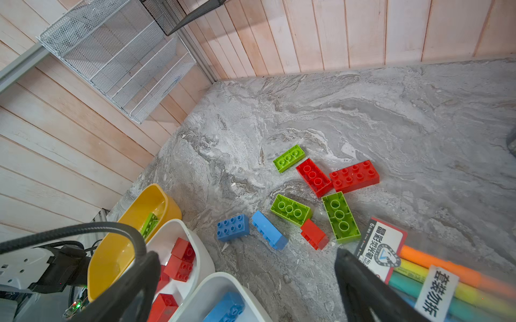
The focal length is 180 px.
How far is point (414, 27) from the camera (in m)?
0.356
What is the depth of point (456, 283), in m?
0.182
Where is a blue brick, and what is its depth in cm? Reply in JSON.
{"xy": [273, 236], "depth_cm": 28.9}
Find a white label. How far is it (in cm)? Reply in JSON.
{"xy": [441, 282], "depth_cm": 18.7}
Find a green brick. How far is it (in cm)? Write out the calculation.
Position in the image: (346, 231)
Opposite edges: (330, 222), (351, 214)
Span in the image = sqrt((351 - 330)^2 + (222 - 214)^2) = 22 px
Physical span: about 3.2 cm
Depth = focal length * physical span / span in the image = 180 * 3.2 / 22 = 26.2 cm
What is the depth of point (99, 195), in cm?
72.7
